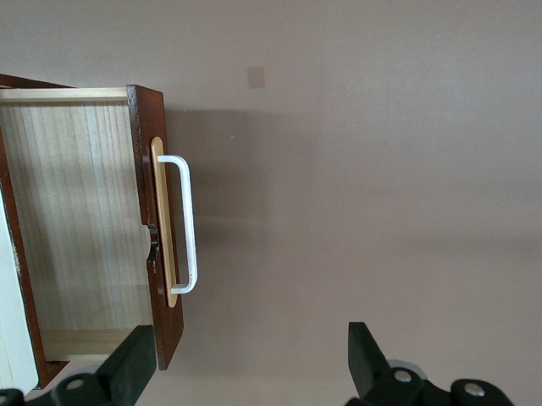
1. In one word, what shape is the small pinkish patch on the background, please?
Square
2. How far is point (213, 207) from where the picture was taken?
53 centimeters.
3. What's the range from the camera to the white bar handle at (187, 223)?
39 centimeters.
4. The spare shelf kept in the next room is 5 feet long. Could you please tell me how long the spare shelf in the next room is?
5 feet
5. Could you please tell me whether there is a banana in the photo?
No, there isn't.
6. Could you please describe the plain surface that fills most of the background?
It is a smooth, plain beige surface with some soft shadows.
